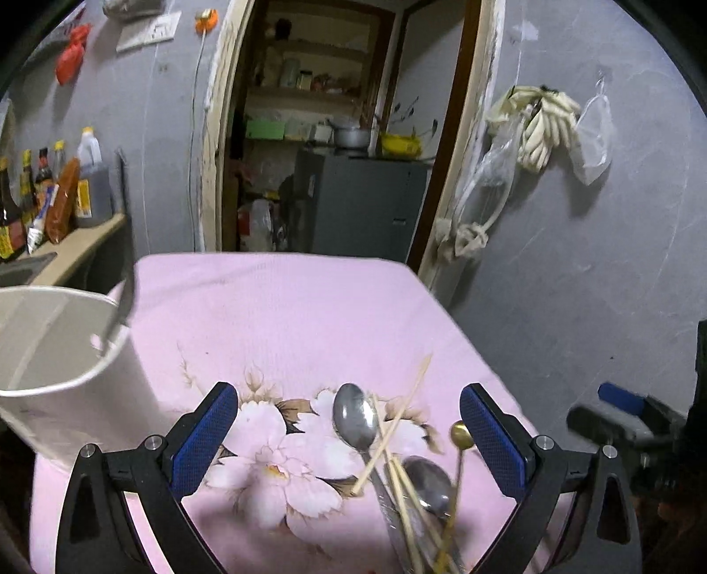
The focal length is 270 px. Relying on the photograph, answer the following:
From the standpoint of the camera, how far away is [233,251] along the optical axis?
1.506 metres

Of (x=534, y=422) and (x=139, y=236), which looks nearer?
(x=139, y=236)

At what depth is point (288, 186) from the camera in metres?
1.433

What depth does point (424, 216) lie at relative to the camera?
89.3 centimetres

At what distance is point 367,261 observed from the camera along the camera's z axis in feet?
1.511

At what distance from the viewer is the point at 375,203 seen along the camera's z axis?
108.7 cm

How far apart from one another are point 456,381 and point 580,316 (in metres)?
0.501

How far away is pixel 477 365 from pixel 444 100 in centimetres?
121.3

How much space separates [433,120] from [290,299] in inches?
47.69

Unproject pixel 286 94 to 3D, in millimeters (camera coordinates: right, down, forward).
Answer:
(-419, -1437, 1389)

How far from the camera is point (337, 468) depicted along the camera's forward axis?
0.557 feet

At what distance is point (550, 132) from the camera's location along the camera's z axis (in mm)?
438

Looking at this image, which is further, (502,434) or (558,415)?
(558,415)

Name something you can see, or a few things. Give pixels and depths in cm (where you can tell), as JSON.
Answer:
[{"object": "grey wall", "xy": [596, 264]}, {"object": "small gold spoon", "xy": [462, 434]}, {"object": "counter", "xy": [74, 247]}, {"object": "steel spoon", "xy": [354, 419], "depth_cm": 19.7}, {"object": "white holder cup", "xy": [66, 353]}, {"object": "grey cabinet", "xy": [366, 203], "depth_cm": 107.3}]

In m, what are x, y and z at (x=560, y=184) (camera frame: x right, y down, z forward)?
(0.549, -0.320, 0.492)

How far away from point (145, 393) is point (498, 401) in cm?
34.0

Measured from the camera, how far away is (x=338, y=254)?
117.6 cm

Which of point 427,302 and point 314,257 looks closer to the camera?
point 427,302
